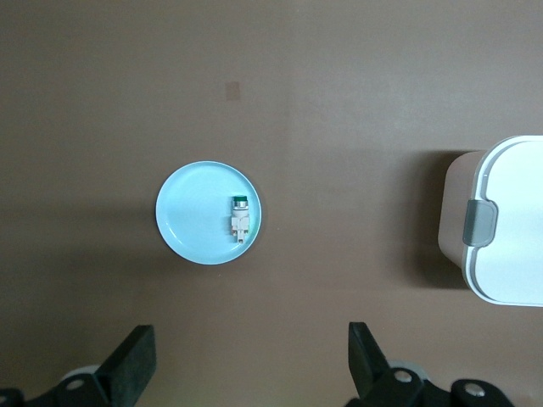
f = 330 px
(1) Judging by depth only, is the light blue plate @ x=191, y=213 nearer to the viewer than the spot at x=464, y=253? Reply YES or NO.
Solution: NO
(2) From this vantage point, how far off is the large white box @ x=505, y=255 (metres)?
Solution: about 0.450 metres
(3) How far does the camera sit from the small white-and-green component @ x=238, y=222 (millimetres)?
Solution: about 560 millimetres
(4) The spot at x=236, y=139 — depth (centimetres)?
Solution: about 57.3 centimetres
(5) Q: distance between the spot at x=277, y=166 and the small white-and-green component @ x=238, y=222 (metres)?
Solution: about 0.119 metres
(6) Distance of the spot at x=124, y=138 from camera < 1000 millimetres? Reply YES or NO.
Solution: YES
